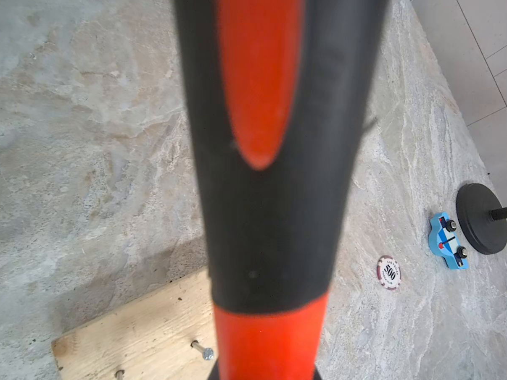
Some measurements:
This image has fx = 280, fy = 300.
left or right for the wood block Left
Left/right offset of the toy car with respect to the end effector? Answer in centimeters. Roughly is fine. Right by 26cm
What side-to-side motion aligns the claw with the poker chip? Answer in centimeters. Roughly is fine. Right by 16cm
Distance of the toy car from the lens? Answer in centimeters. Roughly is fine. 40cm
How far forward is the wood block, measured from the fingertips along where the gripper points? Answer in centimeters. Roughly is fine. 7cm
